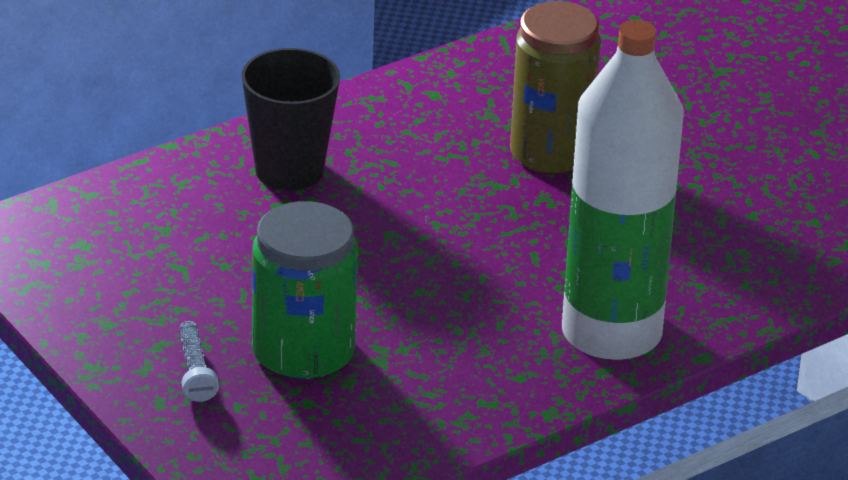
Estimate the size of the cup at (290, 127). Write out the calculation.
Actual size ≈ 12.9 cm
Edges: (290, 48), (290, 190)
Size in the image = 190 − 48 = 142 px
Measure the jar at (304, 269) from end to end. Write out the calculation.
Actual size ≈ 15.1 cm
Edges: (301, 378), (306, 201)
Size in the image = √((306 − 301)² + (378 − 201)²) = 177 px
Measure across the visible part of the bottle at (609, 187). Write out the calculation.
Actual size ≈ 8.6 cm
Edges: (572, 185), (675, 193)
Size in the image = √((675 − 572)² + (193 − 185)²) = 103 px
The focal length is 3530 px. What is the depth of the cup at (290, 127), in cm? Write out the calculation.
Depth = focal length × actual size / size in the image = 3530 × 12.9 / 142 = 320.7 cm
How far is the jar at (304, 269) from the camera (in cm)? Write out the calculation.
Depth = focal length × actual size / size in the image = 3530 × 15.1 / 177 = 301.1 cm
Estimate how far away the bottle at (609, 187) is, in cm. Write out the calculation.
Depth = focal length × actual size / size in the image = 3530 × 8.6 / 103 = 294.7 cm
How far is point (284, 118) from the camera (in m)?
3.162
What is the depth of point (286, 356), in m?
2.988
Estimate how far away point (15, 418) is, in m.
4.418
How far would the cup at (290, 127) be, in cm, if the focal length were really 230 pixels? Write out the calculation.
Depth = focal length × actual size / size in the image = 230 × 12.9 / 142 = 20.9 cm
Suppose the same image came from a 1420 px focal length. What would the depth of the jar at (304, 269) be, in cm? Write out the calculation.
Depth = focal length × actual size / size in the image = 1420 × 15.1 / 177 = 121.1 cm
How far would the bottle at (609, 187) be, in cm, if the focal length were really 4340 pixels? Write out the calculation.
Depth = focal length × actual size / size in the image = 4340 × 8.6 / 103 = 362.4 cm
